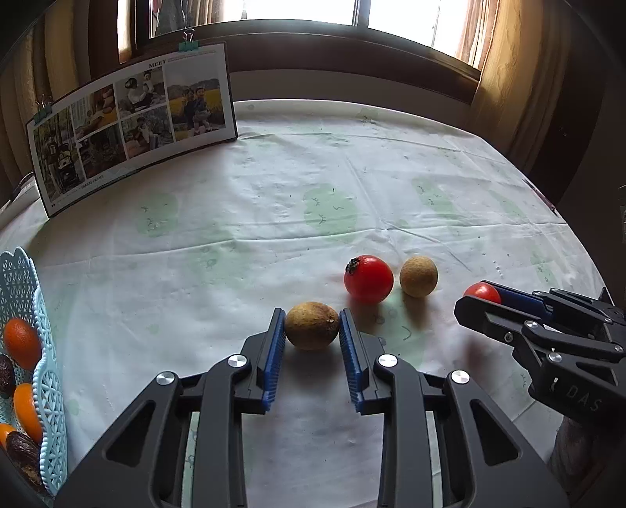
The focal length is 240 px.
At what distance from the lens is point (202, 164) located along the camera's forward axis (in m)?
0.232

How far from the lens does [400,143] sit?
1.016 ft

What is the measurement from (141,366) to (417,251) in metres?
0.203

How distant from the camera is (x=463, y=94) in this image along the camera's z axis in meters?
0.589

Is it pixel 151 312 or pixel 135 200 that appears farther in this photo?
pixel 135 200

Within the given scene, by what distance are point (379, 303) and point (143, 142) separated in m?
0.303

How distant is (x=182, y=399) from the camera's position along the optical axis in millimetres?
62

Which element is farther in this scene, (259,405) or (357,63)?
(357,63)

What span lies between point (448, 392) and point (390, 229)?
0.472ft

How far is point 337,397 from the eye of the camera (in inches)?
4.13

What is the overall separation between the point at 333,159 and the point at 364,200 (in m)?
0.076

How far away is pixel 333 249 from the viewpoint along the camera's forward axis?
168 millimetres

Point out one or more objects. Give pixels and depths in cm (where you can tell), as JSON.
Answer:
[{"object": "basket", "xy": [47, 375]}, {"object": "round tan fruit", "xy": [418, 276], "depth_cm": 13.6}, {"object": "brown fruit", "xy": [312, 325], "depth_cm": 10.9}, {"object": "table", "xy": [274, 203], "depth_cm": 19.4}, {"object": "loose tomato", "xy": [369, 278], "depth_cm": 12.9}]

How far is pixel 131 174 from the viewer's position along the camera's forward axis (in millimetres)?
220

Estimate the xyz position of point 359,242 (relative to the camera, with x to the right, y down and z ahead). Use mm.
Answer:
(36, -11, 175)

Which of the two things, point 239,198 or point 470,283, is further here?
point 239,198

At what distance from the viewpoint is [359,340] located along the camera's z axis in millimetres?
93

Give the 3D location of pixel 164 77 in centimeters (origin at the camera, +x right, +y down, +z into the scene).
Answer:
(-17.3, -21.3, 18.5)
